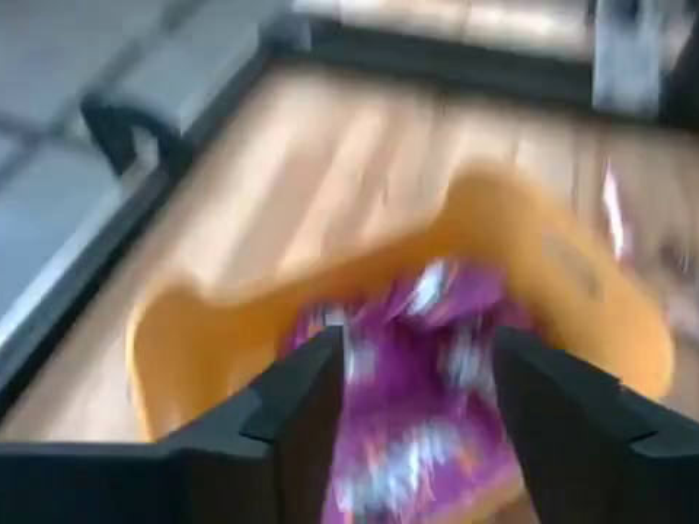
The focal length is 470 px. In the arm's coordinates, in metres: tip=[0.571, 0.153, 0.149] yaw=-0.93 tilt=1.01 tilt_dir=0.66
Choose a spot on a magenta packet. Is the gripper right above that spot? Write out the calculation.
Magenta packet: at (414, 408)
Where the gripper would land: (413, 497)
Gap right in the image ≈ 0.000 m
Gap up in the image ≈ 0.027 m
Image right, in the arm's axes = (cos(yaw), sin(yaw)) = (cos(-0.93), sin(-0.93)) = (0.598, -0.802)
Image up, in the arm's axes = (-sin(yaw), cos(yaw)) = (0.802, 0.598)
Move = gap right * image right + gap up * image up = 0.000 * (0.598, -0.802) + 0.027 * (0.802, 0.598) = (0.022, 0.016) m
Goal = tip + move = (0.571, 0.153) + (0.022, 0.016) = (0.593, 0.169) m
Length of the move = sqrt(0.022^2 + 0.016^2) = 0.027 m
Lined up (within 0.02 m)? 0.027 >= 0.02, so no
